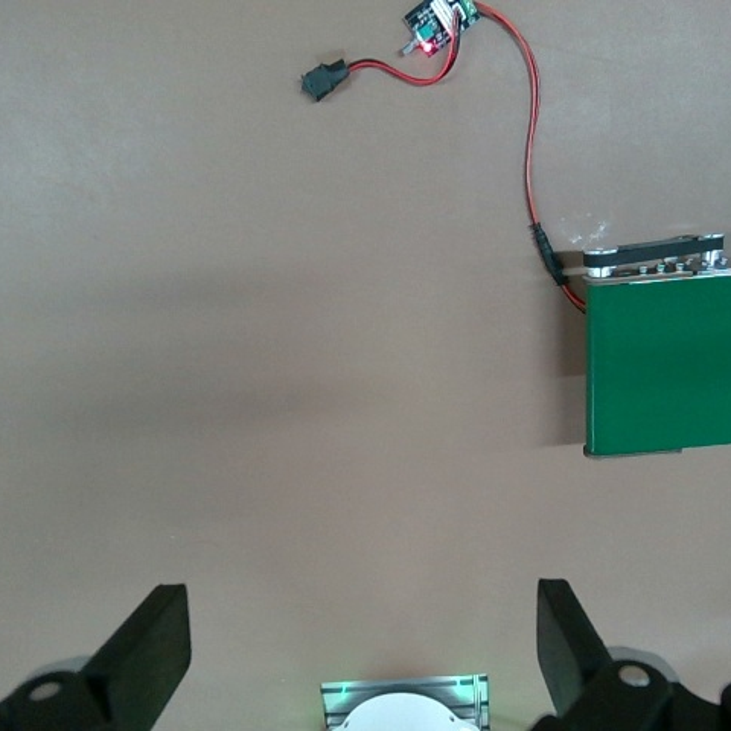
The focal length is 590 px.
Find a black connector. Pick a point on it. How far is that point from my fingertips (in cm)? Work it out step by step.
Where the fingertips would meet: at (366, 595), depth ≈ 16.4 cm
Black connector: at (319, 82), depth ≈ 46.7 cm
Forward = object depth - fingertip depth = 46.7 - 16.4 = 30.3 cm
Right of the fingertips ≈ -5.7 cm
Down from the fingertips ≈ -29.3 cm
Straight-line distance = √(forward² + right² + down²) = √(30.3² + (-5.7)² + (-29.3)²) = 42.5 cm
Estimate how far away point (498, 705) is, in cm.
70.1
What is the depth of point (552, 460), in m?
0.592
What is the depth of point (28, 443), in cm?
58.5
